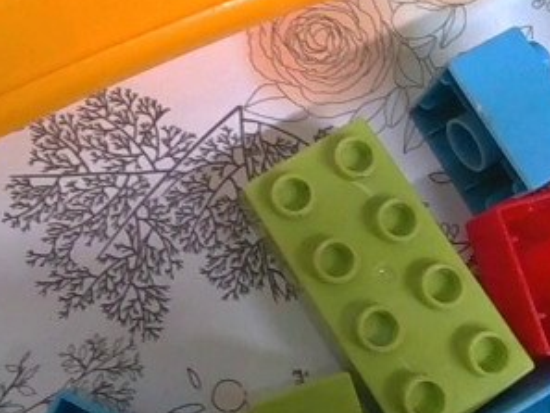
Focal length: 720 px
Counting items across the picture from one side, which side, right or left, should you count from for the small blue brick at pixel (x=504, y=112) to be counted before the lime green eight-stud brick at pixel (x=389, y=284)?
Right
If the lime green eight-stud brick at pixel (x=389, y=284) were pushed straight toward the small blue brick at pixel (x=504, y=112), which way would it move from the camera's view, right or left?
Right
